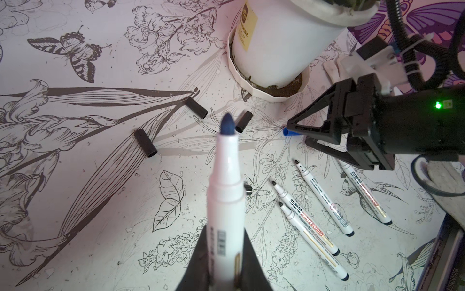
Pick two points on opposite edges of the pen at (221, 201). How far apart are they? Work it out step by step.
True span ~ 1.3 cm
Edge pixels: (207, 201), (245, 202)
Span in the image = sqrt((245 - 207)**2 + (202 - 201)**2) = 38 px
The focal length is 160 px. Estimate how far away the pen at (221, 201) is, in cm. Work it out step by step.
Distance from the camera = focal length * true span / span in the image = 160 * 1.3 / 38 = 5.5 cm
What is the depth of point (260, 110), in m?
0.28
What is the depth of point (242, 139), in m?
0.25
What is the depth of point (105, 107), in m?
0.22
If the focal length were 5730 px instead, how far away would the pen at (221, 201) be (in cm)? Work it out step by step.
Distance from the camera = focal length * true span / span in the image = 5730 * 1.3 / 38 = 196.0 cm
